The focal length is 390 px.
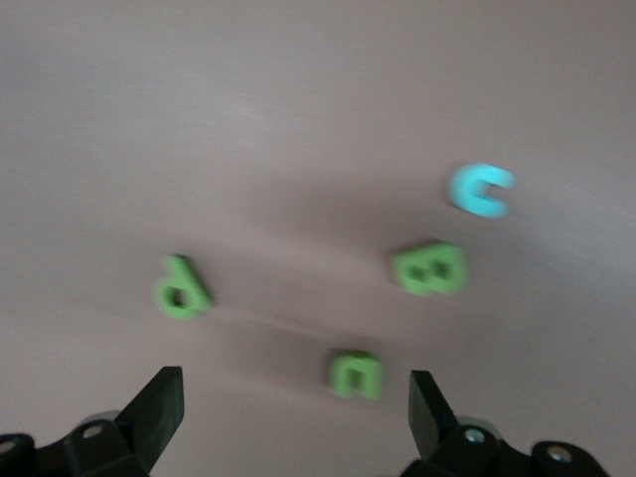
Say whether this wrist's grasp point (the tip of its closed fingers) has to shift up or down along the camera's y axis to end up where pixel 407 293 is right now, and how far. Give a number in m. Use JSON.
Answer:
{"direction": "up", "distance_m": 0.035}

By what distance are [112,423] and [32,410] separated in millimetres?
174

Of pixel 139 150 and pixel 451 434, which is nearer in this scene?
pixel 451 434

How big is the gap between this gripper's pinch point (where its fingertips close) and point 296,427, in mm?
79

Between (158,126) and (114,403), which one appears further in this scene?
(114,403)

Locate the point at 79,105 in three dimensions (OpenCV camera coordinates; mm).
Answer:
(-124, -70, 196)

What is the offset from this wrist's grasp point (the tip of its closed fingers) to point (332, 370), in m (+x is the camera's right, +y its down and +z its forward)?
(0.017, 0.010, 0.055)

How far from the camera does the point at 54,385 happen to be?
227 millimetres

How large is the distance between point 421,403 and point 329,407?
10.6 cm

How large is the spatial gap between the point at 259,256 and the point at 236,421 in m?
0.102

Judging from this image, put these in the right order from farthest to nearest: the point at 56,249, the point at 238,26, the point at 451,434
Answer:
the point at 56,249 > the point at 238,26 > the point at 451,434

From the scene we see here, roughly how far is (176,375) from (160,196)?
0.328 ft

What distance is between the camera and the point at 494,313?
0.210 metres

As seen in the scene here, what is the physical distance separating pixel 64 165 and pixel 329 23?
6.12 inches

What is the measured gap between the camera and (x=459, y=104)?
190 mm

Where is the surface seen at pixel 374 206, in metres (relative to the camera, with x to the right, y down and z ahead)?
(0.028, -0.019, 0.201)

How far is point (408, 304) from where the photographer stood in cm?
21.1

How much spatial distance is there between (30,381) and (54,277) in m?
0.068

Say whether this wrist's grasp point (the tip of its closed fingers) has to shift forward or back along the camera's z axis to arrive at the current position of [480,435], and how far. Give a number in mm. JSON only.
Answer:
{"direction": "back", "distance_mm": 61}

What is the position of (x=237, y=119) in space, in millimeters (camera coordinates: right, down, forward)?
(-43, -62, 195)

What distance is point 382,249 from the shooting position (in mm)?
206

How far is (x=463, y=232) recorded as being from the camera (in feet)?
0.664

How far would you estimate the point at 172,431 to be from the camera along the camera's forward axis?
14.1 cm

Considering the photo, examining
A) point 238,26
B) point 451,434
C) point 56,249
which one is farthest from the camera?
point 56,249

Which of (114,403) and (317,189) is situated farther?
(114,403)

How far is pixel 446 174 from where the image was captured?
0.647 feet

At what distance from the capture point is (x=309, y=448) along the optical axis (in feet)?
0.754
